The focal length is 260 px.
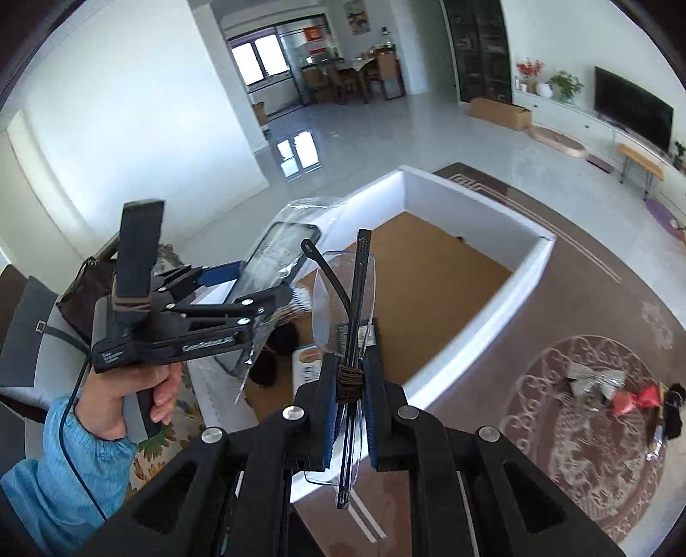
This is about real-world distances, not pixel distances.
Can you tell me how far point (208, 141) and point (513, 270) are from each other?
197.7 cm

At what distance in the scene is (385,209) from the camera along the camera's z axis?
1.630 feet

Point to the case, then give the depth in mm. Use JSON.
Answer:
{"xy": [279, 253], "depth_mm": 258}

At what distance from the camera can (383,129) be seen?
2498 millimetres

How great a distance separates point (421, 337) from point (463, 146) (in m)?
2.236

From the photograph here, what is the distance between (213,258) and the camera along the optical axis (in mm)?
1623

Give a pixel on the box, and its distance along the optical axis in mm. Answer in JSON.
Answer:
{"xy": [506, 308], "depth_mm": 254}

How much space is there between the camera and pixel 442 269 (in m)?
0.416

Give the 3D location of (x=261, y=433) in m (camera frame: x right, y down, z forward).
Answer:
(-0.025, 0.041, 0.067)

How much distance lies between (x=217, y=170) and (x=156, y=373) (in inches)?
78.42

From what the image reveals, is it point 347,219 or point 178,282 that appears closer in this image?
point 178,282

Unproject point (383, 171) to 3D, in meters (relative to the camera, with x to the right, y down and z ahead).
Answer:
(0.282, -0.937, 1.842)

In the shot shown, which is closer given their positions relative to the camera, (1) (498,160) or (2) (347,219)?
(2) (347,219)

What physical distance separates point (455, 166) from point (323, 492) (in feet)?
2.535

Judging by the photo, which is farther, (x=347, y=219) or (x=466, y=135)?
(x=466, y=135)

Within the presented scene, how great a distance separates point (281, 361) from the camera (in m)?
0.385

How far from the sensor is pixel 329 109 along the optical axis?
3.659 meters

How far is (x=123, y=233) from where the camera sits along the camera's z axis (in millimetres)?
105

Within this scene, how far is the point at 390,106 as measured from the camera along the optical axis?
3178 millimetres
